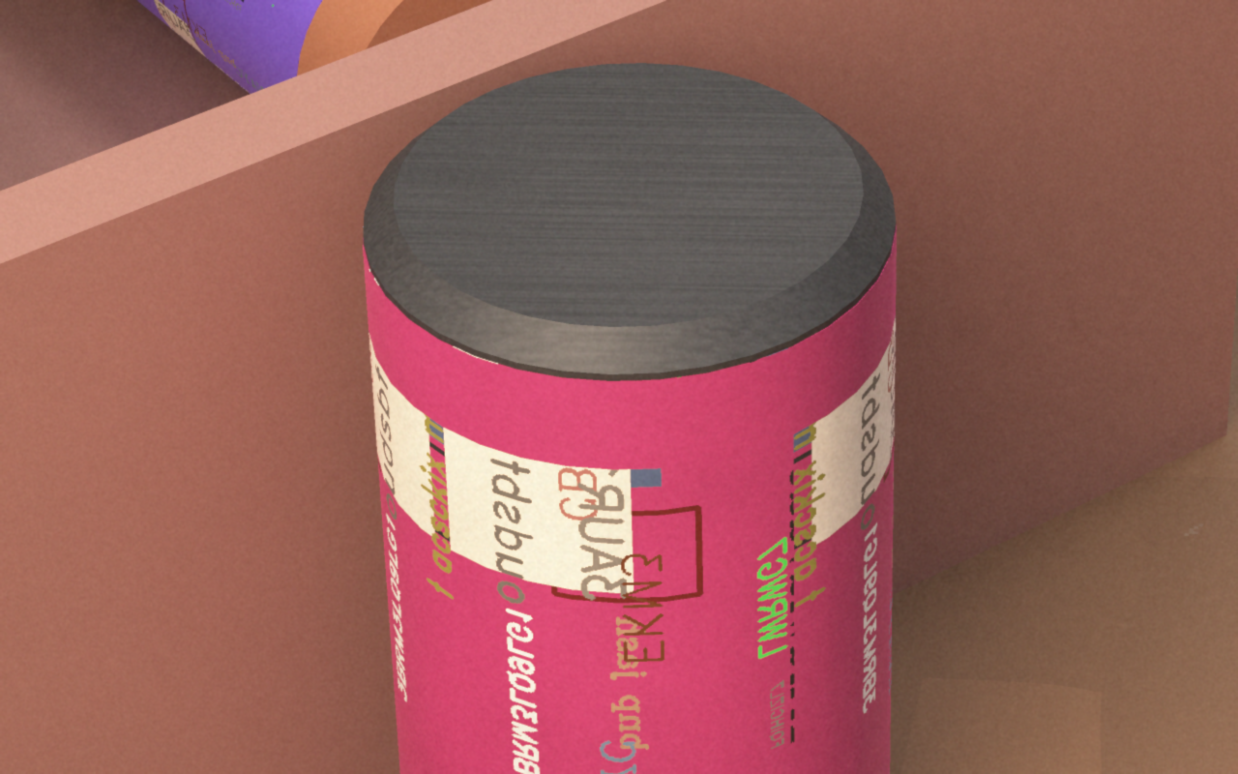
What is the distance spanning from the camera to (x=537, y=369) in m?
0.548

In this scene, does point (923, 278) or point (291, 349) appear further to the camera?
point (923, 278)

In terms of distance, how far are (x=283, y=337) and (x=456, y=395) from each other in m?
0.048

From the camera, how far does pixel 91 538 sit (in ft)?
1.952

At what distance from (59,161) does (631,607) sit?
0.256 m

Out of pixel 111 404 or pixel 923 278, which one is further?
pixel 923 278

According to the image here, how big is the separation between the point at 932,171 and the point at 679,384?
0.392 ft

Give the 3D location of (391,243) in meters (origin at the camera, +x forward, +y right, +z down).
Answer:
(0.564, -0.028, -0.018)

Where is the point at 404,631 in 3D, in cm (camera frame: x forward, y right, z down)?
(59.4, -2.8, 3.1)

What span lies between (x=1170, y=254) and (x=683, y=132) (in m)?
0.140

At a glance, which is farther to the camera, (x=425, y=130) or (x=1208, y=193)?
(x=1208, y=193)

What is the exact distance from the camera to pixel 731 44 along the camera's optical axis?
0.620 m

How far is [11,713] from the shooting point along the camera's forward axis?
0.602 meters

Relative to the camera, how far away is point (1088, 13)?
2.164ft

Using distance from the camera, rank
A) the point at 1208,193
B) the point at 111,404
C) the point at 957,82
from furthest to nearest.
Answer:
1. the point at 1208,193
2. the point at 957,82
3. the point at 111,404

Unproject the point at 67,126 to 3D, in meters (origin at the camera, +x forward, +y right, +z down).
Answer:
(0.802, -0.096, -0.045)

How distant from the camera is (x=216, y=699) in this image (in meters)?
0.623

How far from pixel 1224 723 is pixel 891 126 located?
0.335 ft

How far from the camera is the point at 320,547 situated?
2.036 ft

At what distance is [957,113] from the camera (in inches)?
25.73

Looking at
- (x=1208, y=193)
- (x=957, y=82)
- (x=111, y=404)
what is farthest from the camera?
(x=1208, y=193)

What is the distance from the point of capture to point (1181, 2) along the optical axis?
0.671 meters

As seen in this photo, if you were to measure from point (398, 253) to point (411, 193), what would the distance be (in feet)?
0.037
